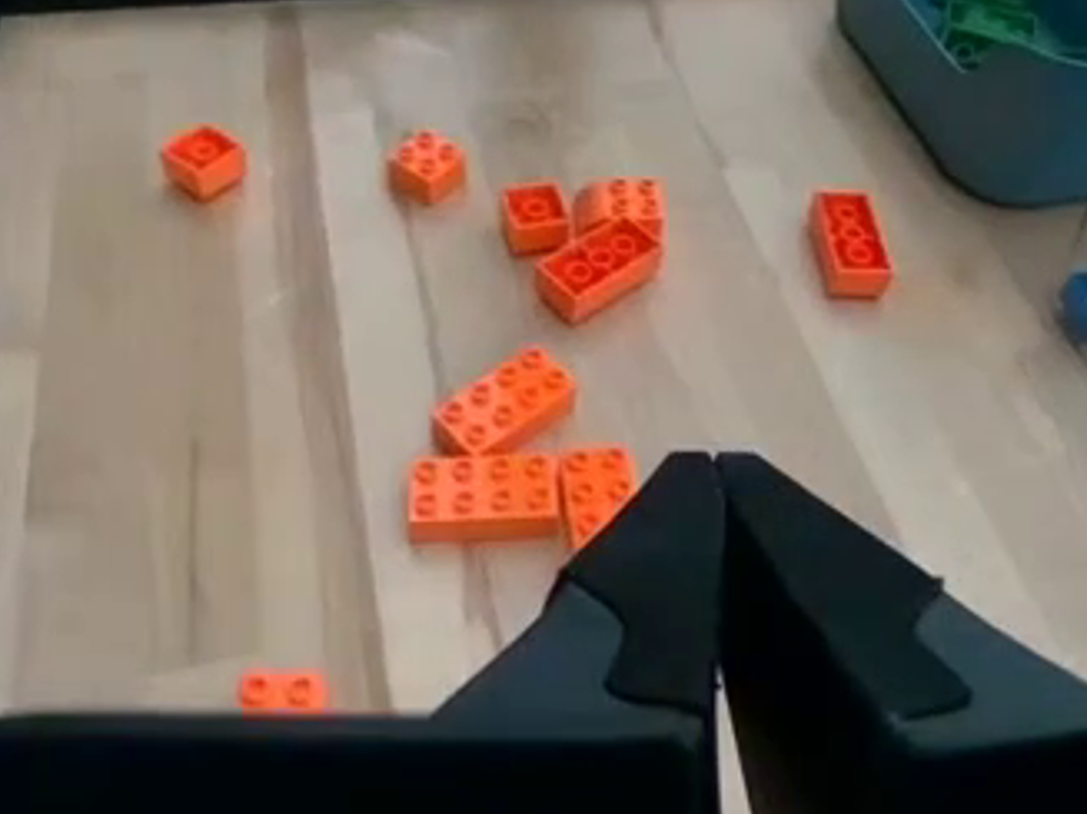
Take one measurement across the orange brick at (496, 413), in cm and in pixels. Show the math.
Actual size: about 6.9 cm
Edges: (443, 447), (567, 369)
Size in the image = sqrt((567 - 443)^2 + (447 - 369)^2) = 146 px
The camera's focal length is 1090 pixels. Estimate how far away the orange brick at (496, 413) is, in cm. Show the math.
Distance from the camera = focal length * actual size / size in the image = 1090 * 6.9 / 146 = 51.5 cm
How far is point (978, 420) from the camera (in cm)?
54.6
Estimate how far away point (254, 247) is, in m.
0.57
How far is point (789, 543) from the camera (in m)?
0.08
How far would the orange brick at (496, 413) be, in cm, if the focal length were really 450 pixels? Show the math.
Distance from the camera = focal length * actual size / size in the image = 450 * 6.9 / 146 = 21.3 cm
